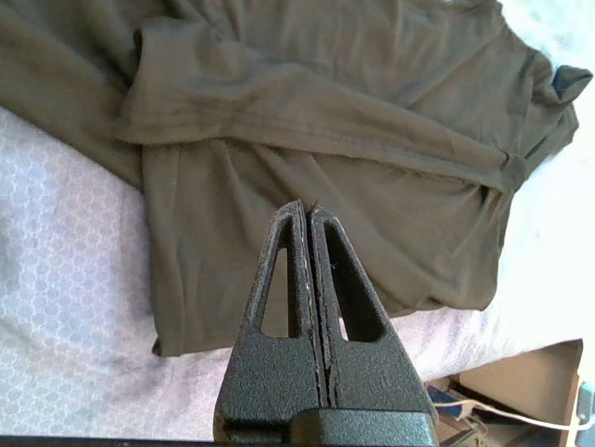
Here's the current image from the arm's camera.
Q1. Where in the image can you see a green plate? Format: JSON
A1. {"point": null}

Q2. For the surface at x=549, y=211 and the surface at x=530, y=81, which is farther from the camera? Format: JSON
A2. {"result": "surface at x=549, y=211"}

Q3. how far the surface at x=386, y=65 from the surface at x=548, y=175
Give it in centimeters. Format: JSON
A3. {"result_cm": 40.3}

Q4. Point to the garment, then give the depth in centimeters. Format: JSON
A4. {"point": [305, 125], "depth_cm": 28.9}

